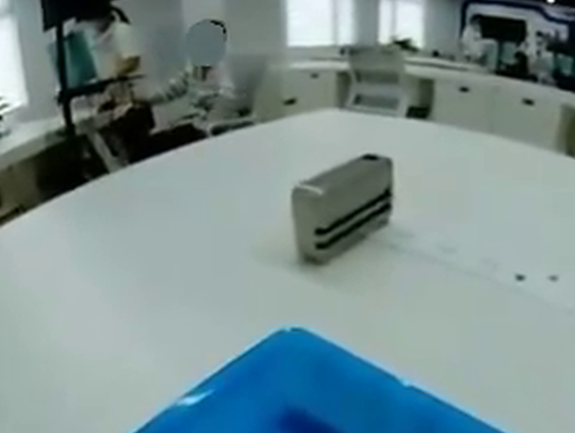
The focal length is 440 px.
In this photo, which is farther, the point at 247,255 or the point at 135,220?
the point at 135,220

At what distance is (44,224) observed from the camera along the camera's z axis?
57.1 cm

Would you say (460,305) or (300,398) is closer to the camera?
(300,398)

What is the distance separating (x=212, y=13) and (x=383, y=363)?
4.139 meters

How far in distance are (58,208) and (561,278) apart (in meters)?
0.669

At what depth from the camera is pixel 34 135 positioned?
76.98 inches

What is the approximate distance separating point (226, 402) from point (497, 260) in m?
0.283

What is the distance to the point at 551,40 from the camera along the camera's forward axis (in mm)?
4312

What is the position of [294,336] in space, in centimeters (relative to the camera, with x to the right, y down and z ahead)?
(0.3, 5.6, 19.9)

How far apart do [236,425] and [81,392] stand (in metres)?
0.129

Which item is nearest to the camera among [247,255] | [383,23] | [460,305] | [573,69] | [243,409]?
[243,409]

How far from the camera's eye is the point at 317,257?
363mm

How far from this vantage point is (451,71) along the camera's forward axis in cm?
270.0

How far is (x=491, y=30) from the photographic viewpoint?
468.6cm

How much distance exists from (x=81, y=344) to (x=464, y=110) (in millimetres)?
2539

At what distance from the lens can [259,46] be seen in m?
4.264

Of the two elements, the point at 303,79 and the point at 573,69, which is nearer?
the point at 303,79

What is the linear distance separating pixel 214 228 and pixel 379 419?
1.045 ft

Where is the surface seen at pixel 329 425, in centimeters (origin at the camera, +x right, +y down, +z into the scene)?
(2.0, 10.1, 19.5)

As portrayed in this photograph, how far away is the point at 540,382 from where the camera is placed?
22.0cm

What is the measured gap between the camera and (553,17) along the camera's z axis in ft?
13.916

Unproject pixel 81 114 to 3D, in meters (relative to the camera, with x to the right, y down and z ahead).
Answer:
(-1.052, -0.594, 2.081)

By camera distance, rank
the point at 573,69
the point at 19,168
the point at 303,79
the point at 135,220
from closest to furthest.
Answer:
the point at 135,220 < the point at 19,168 < the point at 303,79 < the point at 573,69
